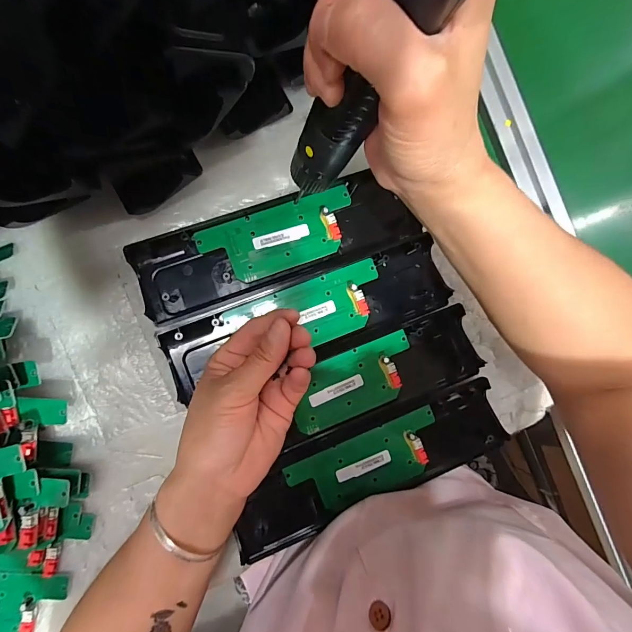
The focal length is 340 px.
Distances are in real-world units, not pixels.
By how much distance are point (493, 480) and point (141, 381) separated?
16.94 inches

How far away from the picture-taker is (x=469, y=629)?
0.485ft

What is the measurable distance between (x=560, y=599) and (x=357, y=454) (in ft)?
0.513

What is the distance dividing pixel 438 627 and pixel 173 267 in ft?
0.924

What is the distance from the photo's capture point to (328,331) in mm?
300

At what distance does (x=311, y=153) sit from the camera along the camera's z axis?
0.207 meters

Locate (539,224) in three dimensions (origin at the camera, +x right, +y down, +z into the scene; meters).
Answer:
(0.120, -0.050, 0.195)

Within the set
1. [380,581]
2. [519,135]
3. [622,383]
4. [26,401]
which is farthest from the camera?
[519,135]

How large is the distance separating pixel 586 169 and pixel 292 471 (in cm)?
48.9

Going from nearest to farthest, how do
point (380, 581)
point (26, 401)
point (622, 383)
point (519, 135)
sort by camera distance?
point (380, 581)
point (622, 383)
point (26, 401)
point (519, 135)

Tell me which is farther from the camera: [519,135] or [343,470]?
[519,135]

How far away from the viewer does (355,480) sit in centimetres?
29.8

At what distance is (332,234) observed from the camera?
0.299 meters

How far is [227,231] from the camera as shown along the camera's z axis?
28.9cm

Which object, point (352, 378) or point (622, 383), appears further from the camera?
point (352, 378)

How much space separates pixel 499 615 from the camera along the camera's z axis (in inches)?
5.97

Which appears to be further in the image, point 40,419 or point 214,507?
point 40,419

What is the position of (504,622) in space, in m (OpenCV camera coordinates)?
(0.078, 0.128, 0.149)

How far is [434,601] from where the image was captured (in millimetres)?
160

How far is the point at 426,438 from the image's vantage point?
0.313m

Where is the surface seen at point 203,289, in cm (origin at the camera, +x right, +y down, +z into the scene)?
(-9.7, -2.3, 29.1)

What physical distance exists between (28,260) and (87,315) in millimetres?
66

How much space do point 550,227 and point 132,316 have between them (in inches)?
11.86
